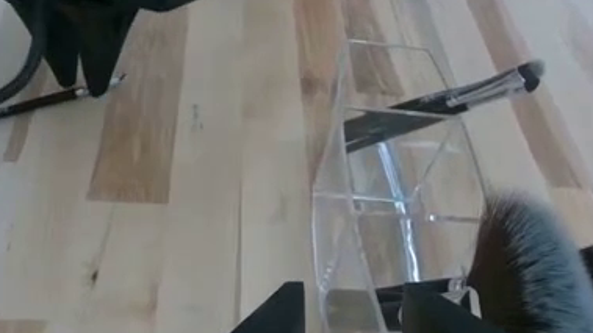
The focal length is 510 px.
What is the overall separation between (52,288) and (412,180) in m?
0.228

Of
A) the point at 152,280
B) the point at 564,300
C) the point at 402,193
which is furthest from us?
the point at 402,193

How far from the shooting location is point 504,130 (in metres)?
0.395

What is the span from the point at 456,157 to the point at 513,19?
215 millimetres

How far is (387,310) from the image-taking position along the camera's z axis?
8.34 inches

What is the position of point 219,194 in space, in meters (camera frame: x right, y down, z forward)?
(-0.047, 0.018, 0.313)

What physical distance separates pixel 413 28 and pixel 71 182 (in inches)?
12.44

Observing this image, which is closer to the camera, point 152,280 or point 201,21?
point 152,280

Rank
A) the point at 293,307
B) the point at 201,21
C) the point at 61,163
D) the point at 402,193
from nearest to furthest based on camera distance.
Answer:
the point at 293,307
the point at 61,163
the point at 402,193
the point at 201,21

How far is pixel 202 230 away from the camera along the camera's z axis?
29.4 cm

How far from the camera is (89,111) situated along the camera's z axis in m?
0.339

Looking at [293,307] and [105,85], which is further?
[105,85]

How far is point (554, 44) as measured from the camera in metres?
0.486

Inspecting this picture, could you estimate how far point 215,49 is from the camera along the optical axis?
401mm

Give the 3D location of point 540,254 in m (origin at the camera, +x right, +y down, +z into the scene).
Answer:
(0.068, 0.024, 0.138)

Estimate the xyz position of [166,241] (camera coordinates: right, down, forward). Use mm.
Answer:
(-73, 43, 286)

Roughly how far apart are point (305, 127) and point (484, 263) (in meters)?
0.226

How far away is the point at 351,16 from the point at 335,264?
0.254m

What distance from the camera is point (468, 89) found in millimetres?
256

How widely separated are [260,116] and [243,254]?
0.112m

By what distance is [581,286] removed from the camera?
0.443 ft

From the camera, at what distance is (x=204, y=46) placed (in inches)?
15.82

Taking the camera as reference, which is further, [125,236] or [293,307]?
[125,236]
